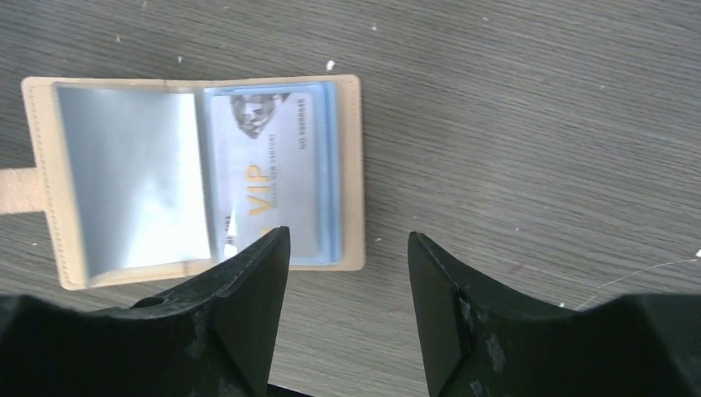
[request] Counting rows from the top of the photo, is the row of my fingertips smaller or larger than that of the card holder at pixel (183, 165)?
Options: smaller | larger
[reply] larger
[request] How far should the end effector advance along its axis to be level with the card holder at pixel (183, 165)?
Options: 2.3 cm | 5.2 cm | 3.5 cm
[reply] 5.2 cm
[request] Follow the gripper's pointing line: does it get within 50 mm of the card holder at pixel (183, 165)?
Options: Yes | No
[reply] No
